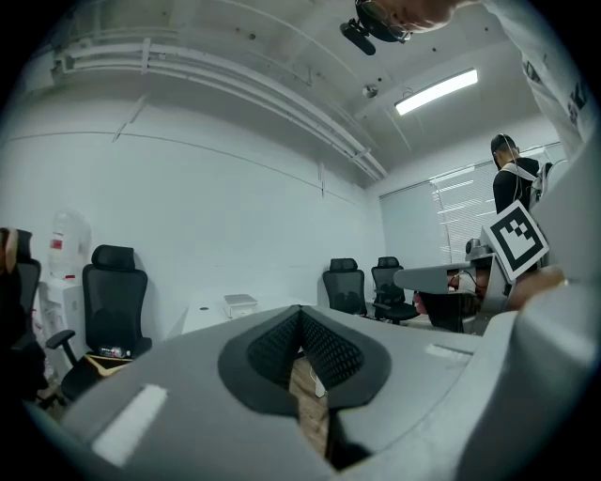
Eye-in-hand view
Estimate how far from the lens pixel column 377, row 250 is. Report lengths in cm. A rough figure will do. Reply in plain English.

Maybe 252 centimeters.

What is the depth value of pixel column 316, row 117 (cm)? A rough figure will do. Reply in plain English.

Pixel column 316, row 117 sits about 142 centimeters away.

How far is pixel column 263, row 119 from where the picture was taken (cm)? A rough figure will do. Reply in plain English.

Maybe 155 centimeters.

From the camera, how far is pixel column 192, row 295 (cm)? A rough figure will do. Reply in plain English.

Pixel column 192, row 295 sits about 89 centimeters away.

